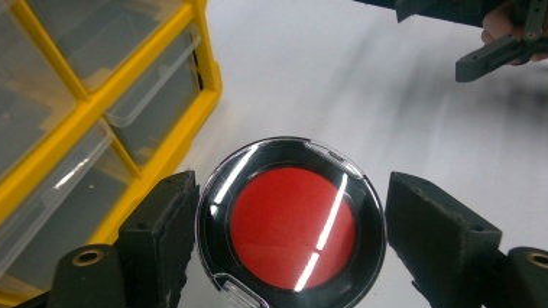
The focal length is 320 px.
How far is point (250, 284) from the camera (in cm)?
7.7
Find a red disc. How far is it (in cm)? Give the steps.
Position in the image: (291, 217)
Opposite edges: (232, 217), (353, 239)
Span in the image = √((353 − 232)² + (239 − 217)²) = 123 px
Physical span ≈ 3.3 cm
Distance from the camera = focal length × physical span ÷ span in the image = 320 × 3.3 ÷ 123 = 8.6 cm
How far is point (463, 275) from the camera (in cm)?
6.8
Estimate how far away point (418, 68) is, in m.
0.39
